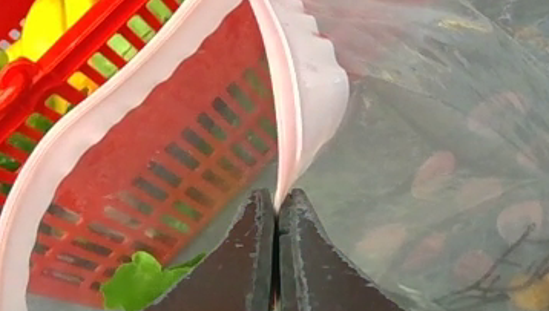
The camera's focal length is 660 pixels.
1. How do the spot at 59,100 and the spot at 0,58 compare, which is closer to the camera?
The spot at 59,100, I think.
2. Are the camera and the spot at 247,218 less than 0.2 m apart? Return a boolean.
True
3. Give me the range from the camera to the spot at 344,23. No need to be exact.
I'd say 0.17 m.
4. How far do you reckon the spot at 319,117 is from the spot at 344,23? No need to be exact.
Looks like 0.04 m.
5. Estimate depth: the spot at 319,117. No need to be exact.
About 0.13 m from the camera.
6. I need to know which is nearer the camera, the spot at 31,100 or the spot at 118,132.
The spot at 118,132 is in front.
7. What's the 3D distance the spot at 118,132 to the spot at 59,100? No need to be exact.
I'd say 0.21 m.
